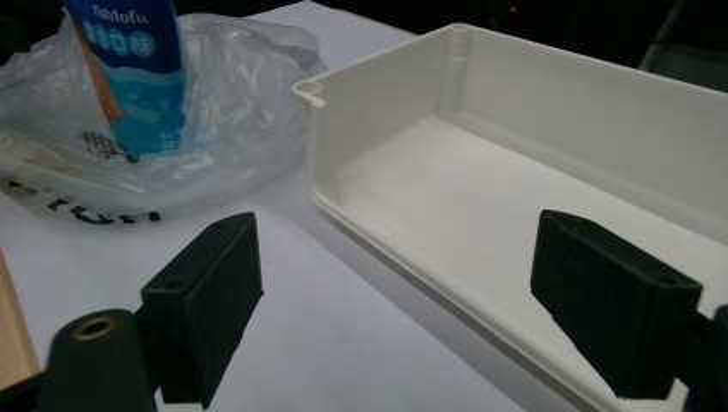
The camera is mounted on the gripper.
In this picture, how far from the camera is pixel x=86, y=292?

22.1 cm

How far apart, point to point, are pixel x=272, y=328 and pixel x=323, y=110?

13.0 cm

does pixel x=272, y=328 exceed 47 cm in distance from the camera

no

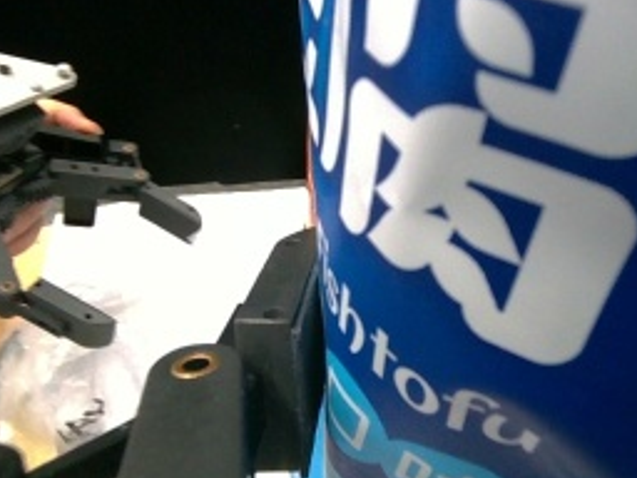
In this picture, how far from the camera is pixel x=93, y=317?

26.1 cm

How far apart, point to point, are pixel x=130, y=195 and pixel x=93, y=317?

8.7 cm

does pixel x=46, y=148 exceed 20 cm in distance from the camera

yes

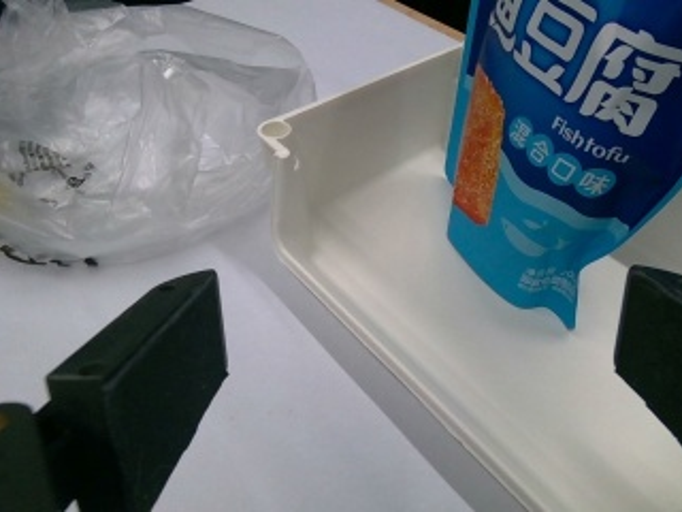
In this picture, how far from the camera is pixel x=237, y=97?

27.7 cm

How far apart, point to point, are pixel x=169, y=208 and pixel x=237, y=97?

7.6 cm

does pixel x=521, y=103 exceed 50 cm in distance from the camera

no

